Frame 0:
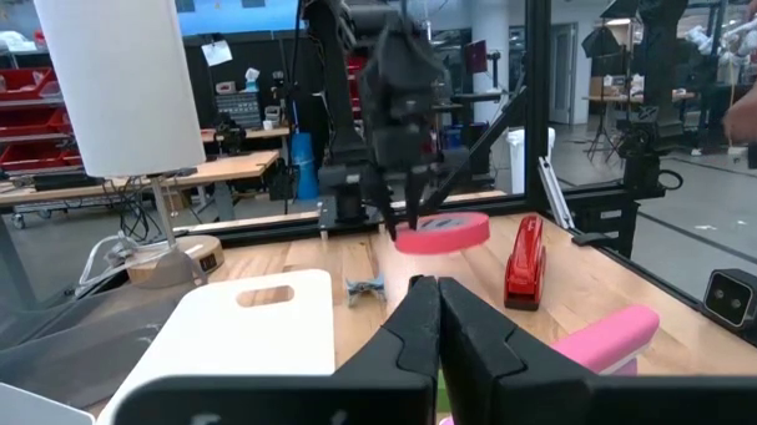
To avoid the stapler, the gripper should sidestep left.
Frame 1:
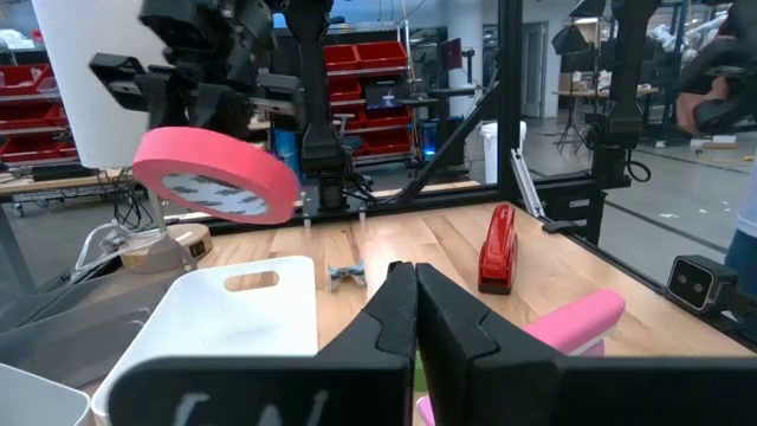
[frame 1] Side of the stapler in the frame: right.
